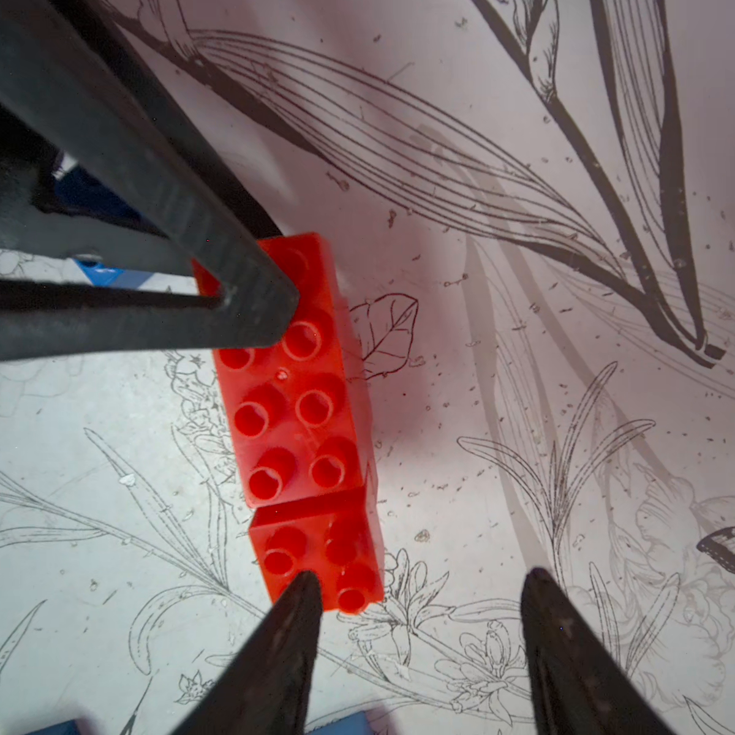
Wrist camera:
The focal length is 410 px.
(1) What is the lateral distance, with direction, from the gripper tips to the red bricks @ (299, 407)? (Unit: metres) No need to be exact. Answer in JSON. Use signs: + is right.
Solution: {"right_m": -0.03}
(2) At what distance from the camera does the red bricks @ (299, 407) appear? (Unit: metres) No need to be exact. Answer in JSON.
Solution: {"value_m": 0.10}
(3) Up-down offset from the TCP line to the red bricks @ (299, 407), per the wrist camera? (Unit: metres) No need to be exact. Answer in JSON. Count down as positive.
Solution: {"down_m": -0.03}
